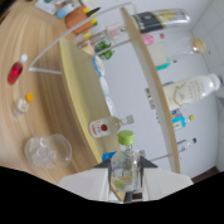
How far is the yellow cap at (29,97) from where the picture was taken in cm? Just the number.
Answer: 17.1
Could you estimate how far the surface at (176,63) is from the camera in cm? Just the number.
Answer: 163.9
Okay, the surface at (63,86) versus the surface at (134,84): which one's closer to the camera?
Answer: surface at (63,86)
